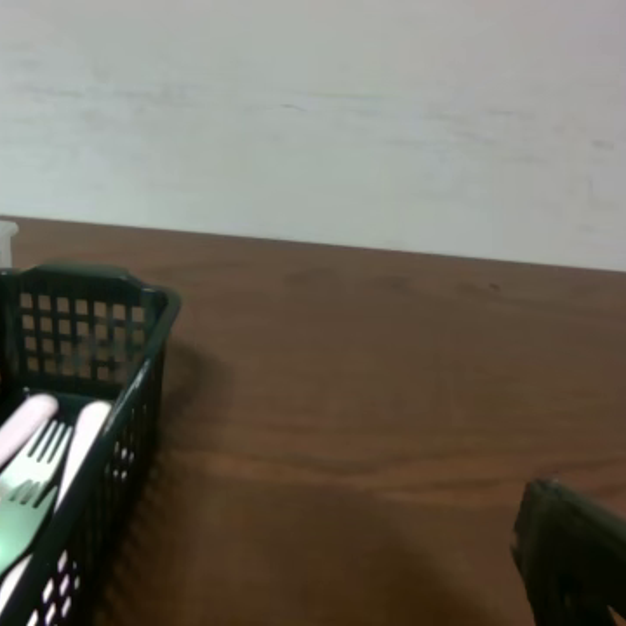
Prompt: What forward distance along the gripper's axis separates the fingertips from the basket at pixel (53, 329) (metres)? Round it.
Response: 0.24

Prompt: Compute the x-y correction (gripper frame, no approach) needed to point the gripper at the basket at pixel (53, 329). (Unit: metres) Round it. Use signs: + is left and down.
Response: 0.12, 0.09

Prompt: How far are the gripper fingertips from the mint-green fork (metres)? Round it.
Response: 0.23

